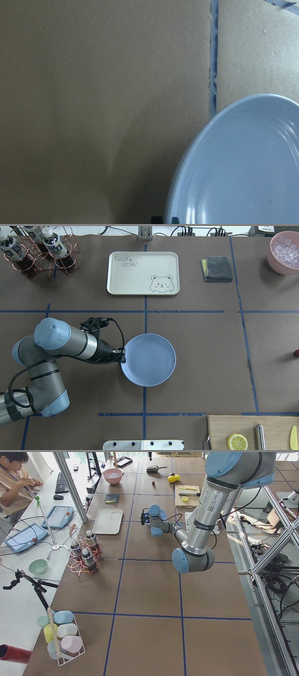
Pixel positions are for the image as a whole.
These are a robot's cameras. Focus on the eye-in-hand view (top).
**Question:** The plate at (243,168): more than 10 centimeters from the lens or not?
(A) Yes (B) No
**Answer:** A

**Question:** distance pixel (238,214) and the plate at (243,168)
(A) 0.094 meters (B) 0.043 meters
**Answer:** B

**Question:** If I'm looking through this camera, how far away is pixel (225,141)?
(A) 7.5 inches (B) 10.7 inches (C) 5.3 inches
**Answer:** A

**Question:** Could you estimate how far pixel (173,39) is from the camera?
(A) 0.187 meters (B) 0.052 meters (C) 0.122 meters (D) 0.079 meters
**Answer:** A

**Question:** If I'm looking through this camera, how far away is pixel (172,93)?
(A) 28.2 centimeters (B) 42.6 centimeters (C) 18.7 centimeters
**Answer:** C

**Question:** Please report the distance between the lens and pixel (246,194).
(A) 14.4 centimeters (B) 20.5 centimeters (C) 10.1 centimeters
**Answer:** B

